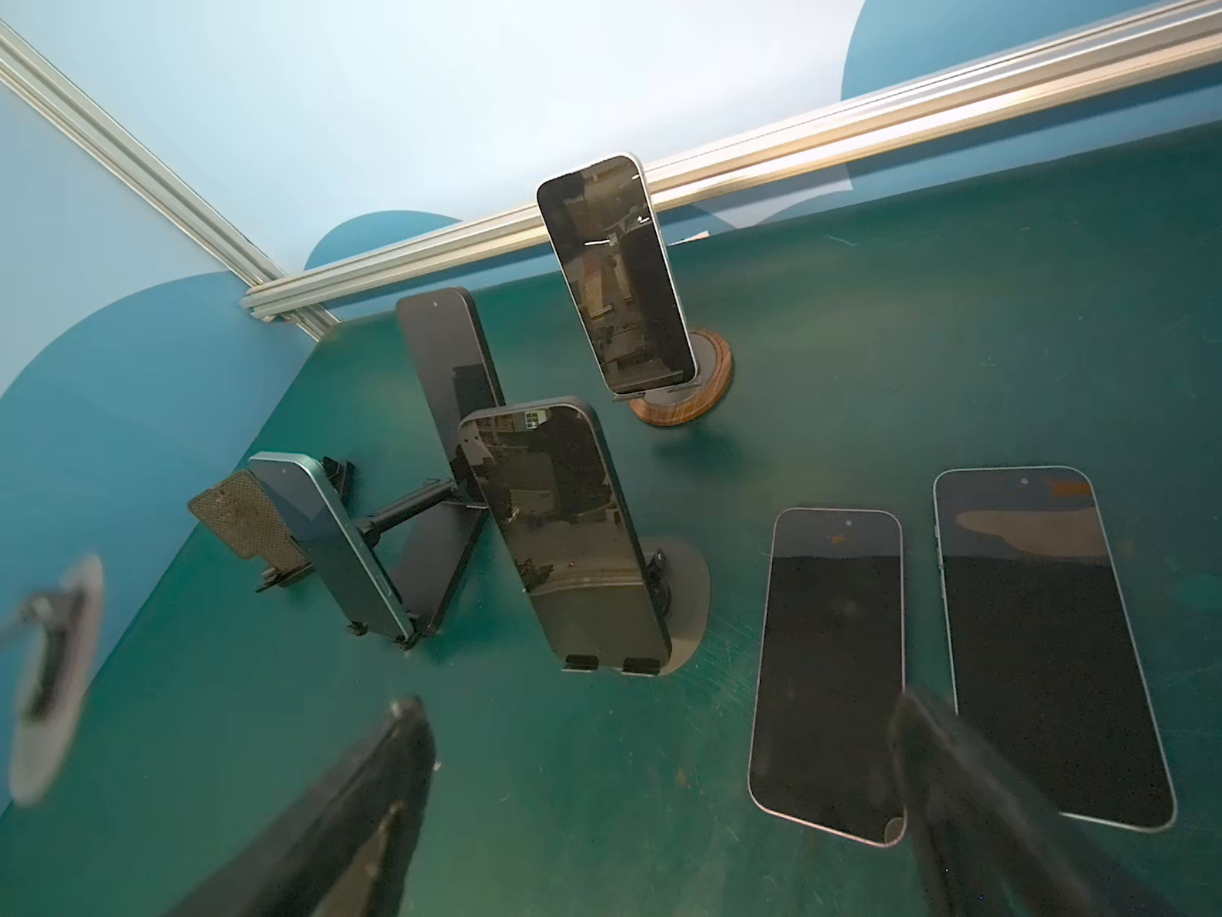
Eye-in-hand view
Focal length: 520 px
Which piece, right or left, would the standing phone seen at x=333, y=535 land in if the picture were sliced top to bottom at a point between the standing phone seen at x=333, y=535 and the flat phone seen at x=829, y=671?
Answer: Left.
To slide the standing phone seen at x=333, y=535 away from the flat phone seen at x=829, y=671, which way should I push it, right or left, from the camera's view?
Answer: Left.
